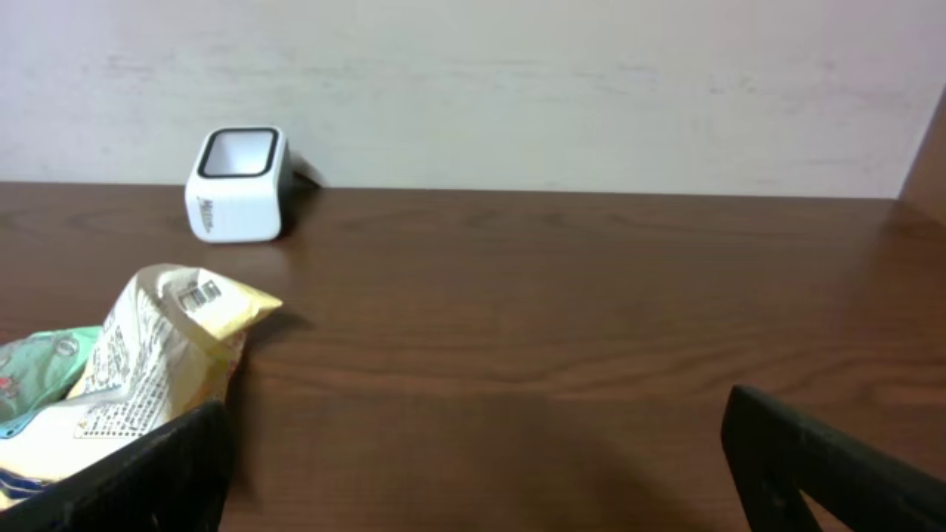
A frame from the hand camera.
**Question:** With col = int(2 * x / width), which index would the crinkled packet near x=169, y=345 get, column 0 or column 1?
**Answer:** Column 0

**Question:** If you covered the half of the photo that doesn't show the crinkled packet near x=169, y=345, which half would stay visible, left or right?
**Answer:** Left

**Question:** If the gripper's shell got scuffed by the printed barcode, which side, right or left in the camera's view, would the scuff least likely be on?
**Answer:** Right

